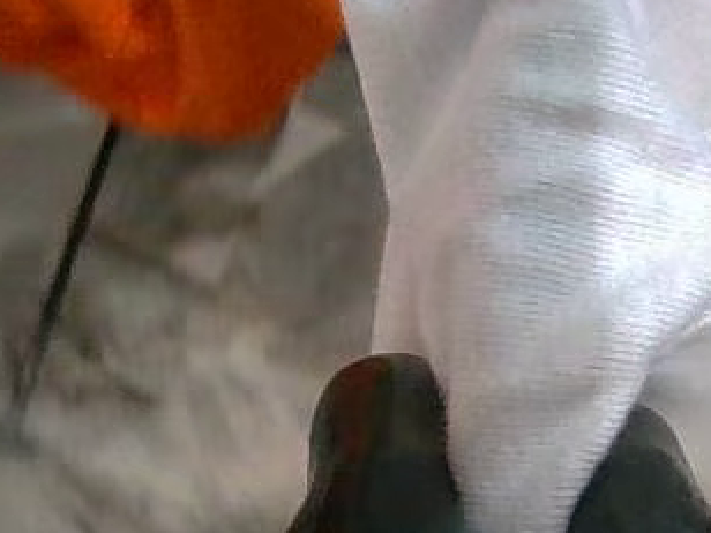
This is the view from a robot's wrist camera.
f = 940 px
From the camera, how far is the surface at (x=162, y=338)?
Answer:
About 106.1 centimetres.
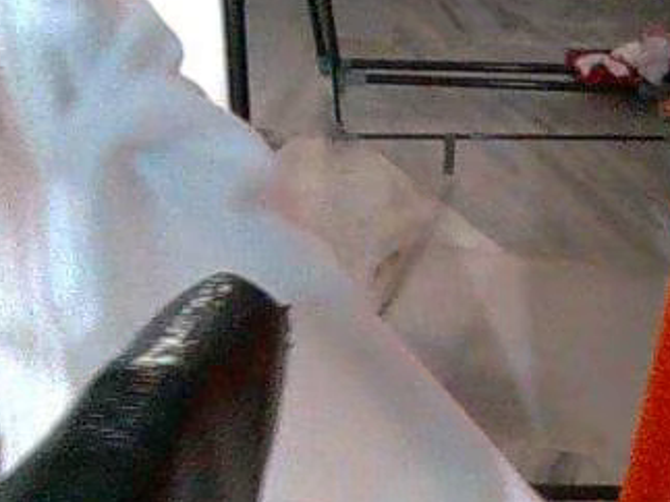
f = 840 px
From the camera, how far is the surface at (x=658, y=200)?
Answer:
About 109.4 centimetres.
